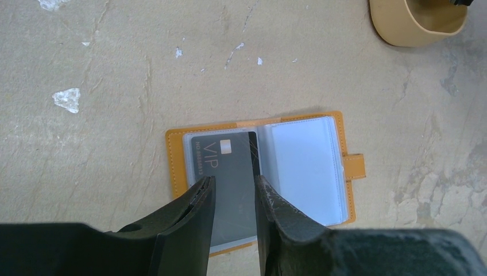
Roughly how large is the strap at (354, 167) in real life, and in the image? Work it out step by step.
Actual size ≈ 2.2 cm
Opposite edges: (352, 155), (356, 178)
Apparent size = √((356 − 352)² + (178 − 155)²) = 23 px
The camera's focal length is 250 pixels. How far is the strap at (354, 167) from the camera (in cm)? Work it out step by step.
Distance from the camera = focal length × actual size / apparent size = 250 × 2.2 / 23 = 23.9 cm
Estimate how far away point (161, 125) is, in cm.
18.9
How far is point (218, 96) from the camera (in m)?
0.21
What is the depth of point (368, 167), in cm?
26.2
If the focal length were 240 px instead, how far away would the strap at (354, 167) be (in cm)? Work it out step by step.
Distance from the camera = focal length × actual size / apparent size = 240 × 2.2 / 23 = 23.0 cm
